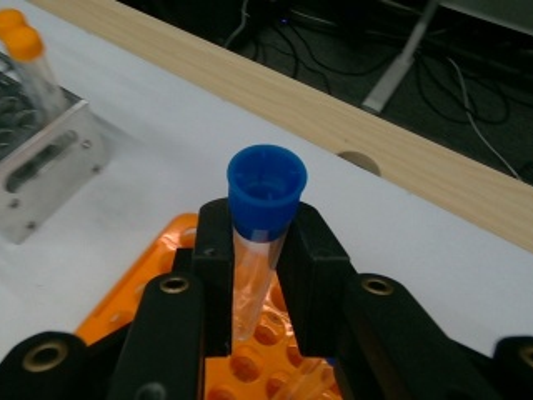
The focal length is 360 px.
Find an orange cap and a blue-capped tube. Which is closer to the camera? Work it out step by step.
Orange cap: at (20, 39), depth ≈ 21.7 cm
Blue-capped tube: at (265, 169), depth ≈ 8.3 cm
Compare the depths: 8.3 < 21.7
Closer: blue-capped tube
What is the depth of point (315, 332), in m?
0.078
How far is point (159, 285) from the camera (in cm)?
6.9
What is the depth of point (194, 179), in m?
0.320
